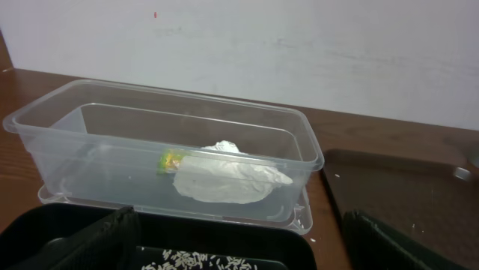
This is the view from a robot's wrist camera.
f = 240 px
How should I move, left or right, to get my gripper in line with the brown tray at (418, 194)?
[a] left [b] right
[b] right
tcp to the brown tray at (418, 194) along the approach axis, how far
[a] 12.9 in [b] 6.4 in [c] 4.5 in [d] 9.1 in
[d] 9.1 in
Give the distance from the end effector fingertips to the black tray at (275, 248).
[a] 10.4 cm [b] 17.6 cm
[b] 17.6 cm
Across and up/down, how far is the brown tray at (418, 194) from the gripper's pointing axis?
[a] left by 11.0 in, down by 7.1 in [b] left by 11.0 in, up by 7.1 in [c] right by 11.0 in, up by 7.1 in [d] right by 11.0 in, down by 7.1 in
[d] right by 11.0 in, down by 7.1 in
